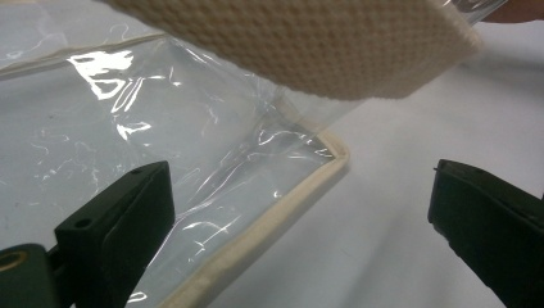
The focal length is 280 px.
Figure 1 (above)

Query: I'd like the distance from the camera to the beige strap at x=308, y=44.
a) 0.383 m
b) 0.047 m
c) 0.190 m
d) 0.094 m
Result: b
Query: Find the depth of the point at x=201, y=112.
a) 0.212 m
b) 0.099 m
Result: a
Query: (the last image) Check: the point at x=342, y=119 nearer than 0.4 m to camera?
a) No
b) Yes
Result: b
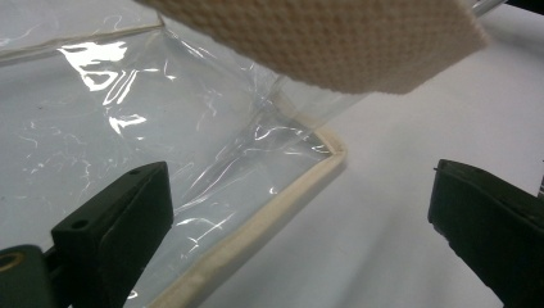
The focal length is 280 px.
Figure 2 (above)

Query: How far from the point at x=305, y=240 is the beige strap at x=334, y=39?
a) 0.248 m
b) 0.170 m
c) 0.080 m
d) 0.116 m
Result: d
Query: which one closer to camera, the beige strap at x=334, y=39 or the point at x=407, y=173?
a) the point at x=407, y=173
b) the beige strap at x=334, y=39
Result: b
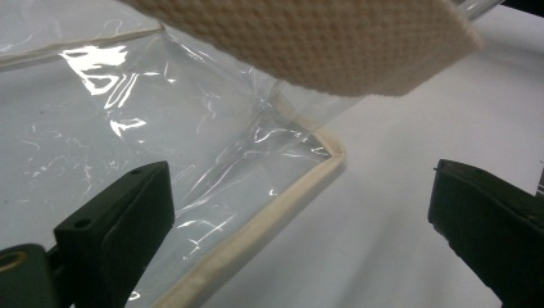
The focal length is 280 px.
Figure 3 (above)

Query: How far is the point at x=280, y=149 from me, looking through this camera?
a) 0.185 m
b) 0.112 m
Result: a
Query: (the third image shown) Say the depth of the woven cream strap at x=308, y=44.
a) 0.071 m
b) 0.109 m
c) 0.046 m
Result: c
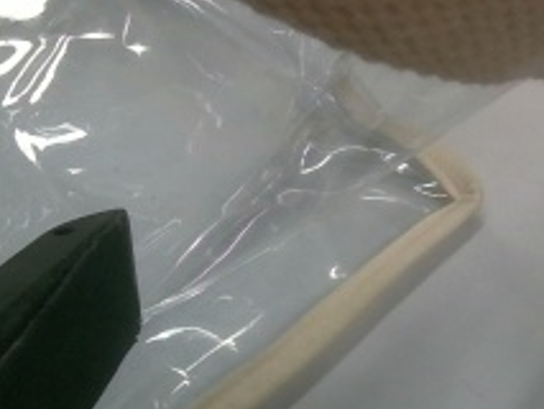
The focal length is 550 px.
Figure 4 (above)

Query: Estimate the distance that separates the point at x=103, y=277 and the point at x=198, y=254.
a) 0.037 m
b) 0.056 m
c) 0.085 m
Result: c
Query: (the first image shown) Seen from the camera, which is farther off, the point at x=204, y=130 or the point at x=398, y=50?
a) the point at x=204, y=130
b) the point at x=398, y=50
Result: a
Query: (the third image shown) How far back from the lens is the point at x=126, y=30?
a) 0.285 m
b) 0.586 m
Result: a
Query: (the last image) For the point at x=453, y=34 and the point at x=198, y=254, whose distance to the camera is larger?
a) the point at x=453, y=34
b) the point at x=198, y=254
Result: b
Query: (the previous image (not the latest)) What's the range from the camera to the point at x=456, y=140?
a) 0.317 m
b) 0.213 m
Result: b
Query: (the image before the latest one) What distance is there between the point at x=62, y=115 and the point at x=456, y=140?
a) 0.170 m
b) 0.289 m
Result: b
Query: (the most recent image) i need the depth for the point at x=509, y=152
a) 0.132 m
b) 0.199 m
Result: b
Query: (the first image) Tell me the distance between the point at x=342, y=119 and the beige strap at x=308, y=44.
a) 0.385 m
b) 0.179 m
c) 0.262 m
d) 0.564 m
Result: b
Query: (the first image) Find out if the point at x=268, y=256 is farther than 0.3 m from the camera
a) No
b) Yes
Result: a
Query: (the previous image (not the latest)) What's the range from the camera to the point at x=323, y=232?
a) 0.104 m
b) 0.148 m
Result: b
